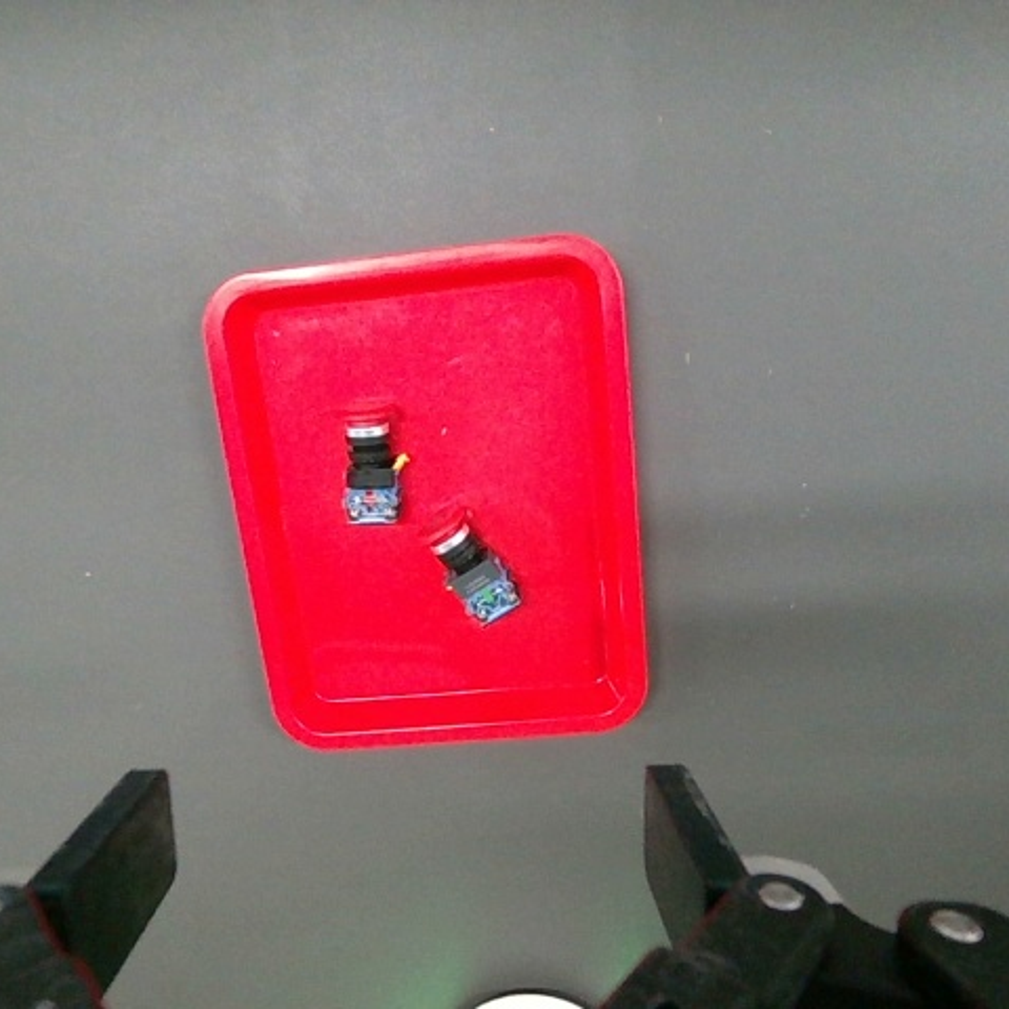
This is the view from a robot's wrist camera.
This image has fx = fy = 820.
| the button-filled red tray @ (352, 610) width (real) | 27.0 centimeters |
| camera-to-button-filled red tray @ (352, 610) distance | 58.9 centimeters |
